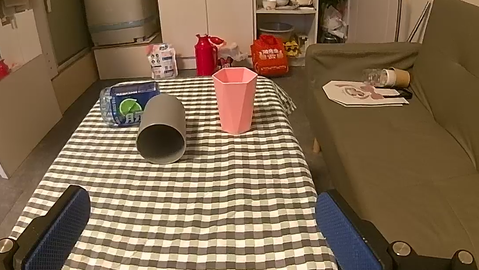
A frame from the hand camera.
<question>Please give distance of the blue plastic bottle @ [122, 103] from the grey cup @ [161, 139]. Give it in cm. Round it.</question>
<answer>10</answer>
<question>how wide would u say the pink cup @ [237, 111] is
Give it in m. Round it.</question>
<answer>0.06</answer>
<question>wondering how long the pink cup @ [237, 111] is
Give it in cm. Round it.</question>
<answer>11</answer>
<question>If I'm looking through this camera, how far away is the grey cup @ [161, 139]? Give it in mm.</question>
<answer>432</answer>
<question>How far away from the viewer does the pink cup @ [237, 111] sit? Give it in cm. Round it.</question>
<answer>42</answer>
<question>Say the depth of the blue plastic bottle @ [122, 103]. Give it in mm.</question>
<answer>461</answer>
